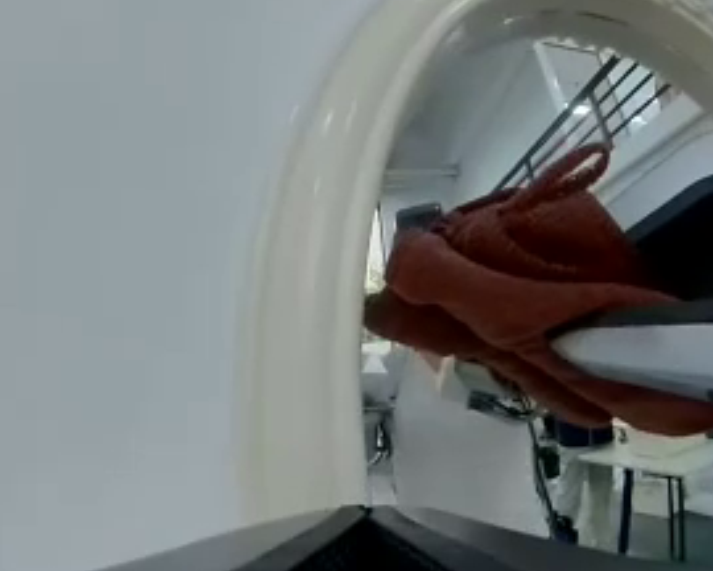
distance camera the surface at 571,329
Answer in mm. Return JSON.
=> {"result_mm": 128}
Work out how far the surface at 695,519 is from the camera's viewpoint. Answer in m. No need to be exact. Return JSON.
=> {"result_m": 2.06}
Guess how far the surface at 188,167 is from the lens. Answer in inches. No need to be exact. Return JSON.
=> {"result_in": 6}
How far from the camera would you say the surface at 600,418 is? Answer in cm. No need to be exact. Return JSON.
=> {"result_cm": 13}
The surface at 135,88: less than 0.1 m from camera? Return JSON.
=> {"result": false}
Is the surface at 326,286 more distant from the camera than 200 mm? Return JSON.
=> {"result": false}
